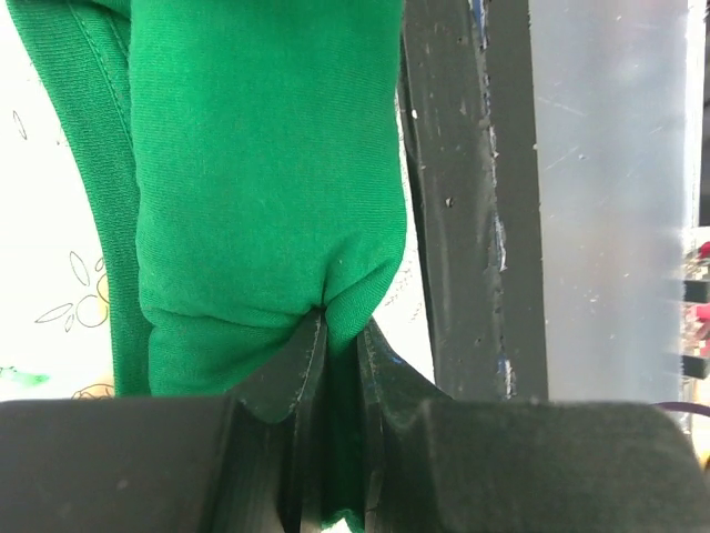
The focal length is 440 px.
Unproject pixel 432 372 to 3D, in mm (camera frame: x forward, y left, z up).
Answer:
(240, -47, -56)

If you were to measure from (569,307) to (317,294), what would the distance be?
0.971 feet

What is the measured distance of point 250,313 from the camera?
0.120 metres

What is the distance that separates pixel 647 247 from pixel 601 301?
13.3 centimetres

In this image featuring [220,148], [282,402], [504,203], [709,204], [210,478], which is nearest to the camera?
[210,478]

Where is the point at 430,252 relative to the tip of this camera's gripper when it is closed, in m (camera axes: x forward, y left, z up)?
(0.086, -0.047, 0.028)

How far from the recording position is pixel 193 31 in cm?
9.9

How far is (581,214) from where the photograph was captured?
351 millimetres

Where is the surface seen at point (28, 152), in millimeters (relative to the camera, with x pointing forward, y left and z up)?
(119, 88, 32)

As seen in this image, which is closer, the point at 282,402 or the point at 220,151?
the point at 282,402

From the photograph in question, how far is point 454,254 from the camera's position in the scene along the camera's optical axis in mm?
248

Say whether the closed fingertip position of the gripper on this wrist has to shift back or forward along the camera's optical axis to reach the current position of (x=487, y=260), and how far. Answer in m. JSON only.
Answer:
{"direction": "forward", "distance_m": 0.118}

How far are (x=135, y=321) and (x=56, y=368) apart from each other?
0.025m

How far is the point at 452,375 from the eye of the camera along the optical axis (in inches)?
10.10

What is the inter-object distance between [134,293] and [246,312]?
40 mm

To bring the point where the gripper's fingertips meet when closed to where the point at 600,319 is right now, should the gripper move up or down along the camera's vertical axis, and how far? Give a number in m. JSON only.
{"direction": "down", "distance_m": 0.027}

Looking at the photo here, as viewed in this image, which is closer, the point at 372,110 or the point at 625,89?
the point at 372,110

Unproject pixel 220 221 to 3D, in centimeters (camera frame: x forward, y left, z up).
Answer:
(11.1, 3.2, 1.2)

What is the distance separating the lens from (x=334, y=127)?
10.9cm

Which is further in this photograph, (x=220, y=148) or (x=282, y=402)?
(x=220, y=148)

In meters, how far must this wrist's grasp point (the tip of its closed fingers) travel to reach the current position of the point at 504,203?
0.171

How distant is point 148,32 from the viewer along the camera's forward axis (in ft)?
0.335

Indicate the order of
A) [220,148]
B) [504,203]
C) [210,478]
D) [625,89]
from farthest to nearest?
[625,89]
[504,203]
[220,148]
[210,478]

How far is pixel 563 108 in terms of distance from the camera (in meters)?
0.316

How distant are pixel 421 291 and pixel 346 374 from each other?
0.379 feet

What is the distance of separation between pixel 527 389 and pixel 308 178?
0.268m

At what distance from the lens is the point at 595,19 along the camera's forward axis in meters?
0.341
